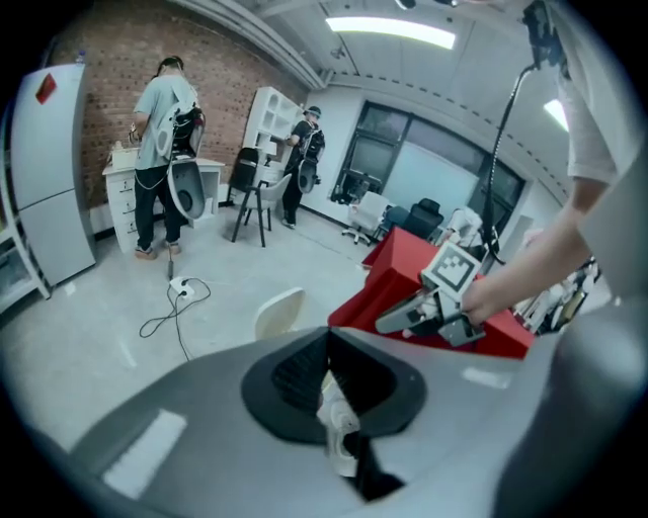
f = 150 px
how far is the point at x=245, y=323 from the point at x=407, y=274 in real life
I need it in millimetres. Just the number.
967
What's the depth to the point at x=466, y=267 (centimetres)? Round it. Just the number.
17
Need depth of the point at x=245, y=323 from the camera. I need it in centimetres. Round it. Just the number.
86
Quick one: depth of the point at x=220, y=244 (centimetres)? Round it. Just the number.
140
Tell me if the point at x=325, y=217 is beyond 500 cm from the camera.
no
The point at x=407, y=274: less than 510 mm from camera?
yes
